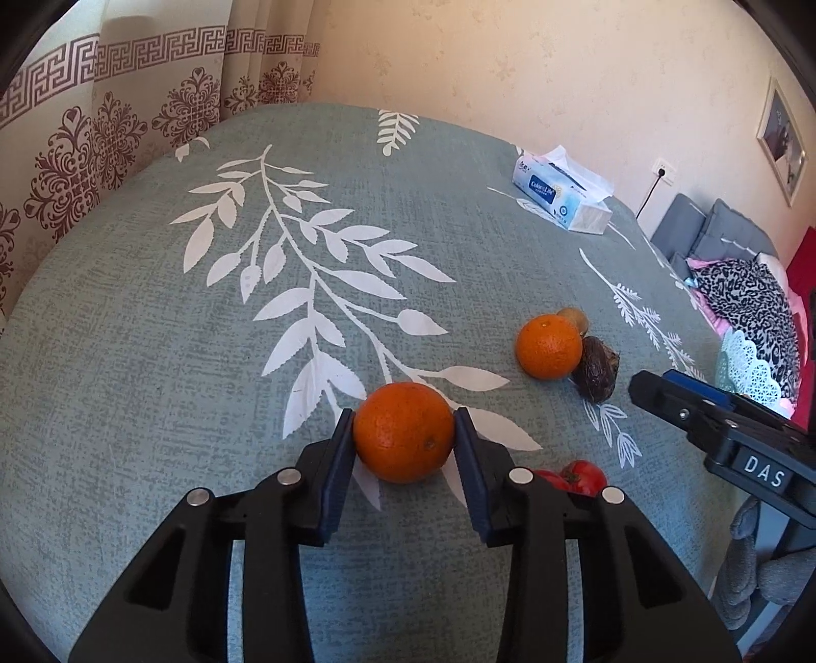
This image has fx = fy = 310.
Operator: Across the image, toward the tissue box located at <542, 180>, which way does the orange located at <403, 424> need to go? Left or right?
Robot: right
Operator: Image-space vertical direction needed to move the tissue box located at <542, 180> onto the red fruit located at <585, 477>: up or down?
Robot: down
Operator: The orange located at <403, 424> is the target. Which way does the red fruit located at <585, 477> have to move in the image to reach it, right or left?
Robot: left
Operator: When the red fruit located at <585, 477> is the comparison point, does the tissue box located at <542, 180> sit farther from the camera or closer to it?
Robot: farther
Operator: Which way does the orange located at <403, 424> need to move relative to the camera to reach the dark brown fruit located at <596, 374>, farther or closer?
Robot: farther
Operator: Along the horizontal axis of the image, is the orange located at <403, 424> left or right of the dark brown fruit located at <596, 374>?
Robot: left
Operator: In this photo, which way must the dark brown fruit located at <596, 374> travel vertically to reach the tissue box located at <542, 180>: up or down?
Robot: up
